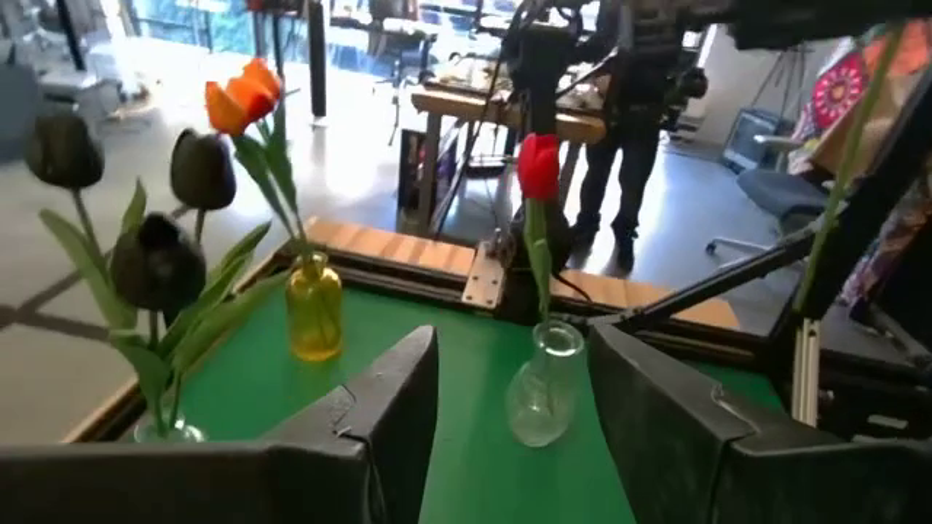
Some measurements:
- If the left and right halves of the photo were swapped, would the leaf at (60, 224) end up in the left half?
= no
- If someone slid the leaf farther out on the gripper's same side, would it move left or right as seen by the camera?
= left
